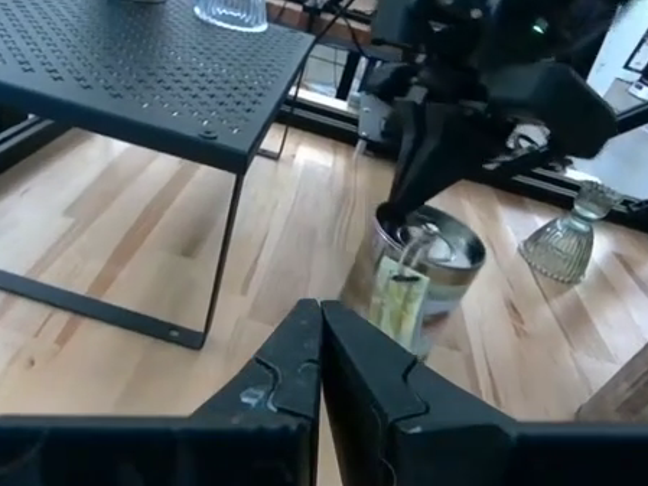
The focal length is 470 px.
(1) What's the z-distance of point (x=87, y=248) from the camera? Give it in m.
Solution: 0.332 m.
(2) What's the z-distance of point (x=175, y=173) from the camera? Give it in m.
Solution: 0.455 m.
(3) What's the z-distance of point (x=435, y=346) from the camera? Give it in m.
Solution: 0.361 m.
